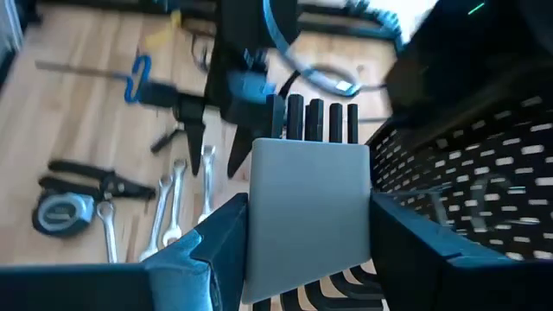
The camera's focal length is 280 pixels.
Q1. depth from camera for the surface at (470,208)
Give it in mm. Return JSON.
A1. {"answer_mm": 277}

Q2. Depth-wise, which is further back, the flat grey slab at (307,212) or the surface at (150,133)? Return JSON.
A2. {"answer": "surface at (150,133)"}

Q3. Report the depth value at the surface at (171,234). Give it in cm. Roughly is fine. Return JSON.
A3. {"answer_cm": 42}

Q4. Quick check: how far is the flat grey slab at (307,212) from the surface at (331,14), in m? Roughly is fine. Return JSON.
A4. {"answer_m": 0.64}

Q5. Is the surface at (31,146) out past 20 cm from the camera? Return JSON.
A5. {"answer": true}

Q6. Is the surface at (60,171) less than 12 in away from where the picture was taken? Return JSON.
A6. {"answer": false}

